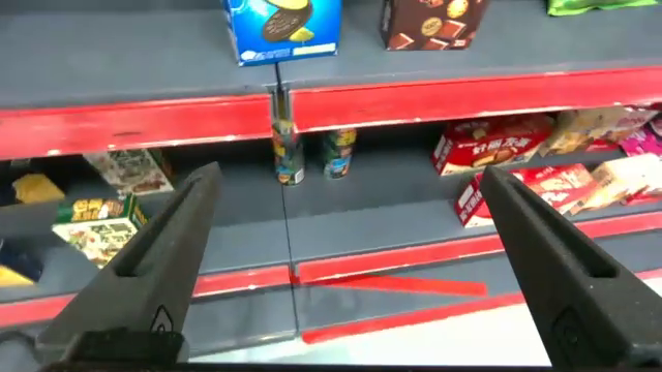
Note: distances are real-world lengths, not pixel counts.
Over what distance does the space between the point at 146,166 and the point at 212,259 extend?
0.697ft

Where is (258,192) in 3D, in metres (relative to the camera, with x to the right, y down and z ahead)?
(-0.155, 0.014, 0.693)

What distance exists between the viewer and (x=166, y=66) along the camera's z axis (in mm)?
312

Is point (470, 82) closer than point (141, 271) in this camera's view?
No

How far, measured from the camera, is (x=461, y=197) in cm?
68.0

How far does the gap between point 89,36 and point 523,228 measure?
1.348 ft

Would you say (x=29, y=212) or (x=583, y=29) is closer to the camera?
(x=583, y=29)

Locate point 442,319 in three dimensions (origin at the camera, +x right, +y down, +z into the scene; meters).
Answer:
(0.325, 0.405, 1.030)

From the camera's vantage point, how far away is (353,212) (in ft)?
2.225

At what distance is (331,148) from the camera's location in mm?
653

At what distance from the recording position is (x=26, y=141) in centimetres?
28.7

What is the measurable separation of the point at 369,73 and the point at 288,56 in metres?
0.080

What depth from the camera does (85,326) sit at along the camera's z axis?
0.065 m

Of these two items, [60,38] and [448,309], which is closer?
[60,38]

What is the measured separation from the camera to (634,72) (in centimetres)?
36.5

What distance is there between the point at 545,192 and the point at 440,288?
1.408 feet

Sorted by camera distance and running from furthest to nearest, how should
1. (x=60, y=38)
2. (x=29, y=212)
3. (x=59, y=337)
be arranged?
1. (x=29, y=212)
2. (x=60, y=38)
3. (x=59, y=337)

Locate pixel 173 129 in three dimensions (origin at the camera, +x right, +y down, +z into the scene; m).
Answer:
(-0.147, -0.051, 0.309)

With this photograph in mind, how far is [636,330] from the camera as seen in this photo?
66 mm

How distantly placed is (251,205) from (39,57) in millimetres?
411

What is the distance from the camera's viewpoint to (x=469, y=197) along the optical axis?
65.6cm

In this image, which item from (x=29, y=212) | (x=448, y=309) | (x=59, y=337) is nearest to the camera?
(x=59, y=337)

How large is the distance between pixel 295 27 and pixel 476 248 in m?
0.586
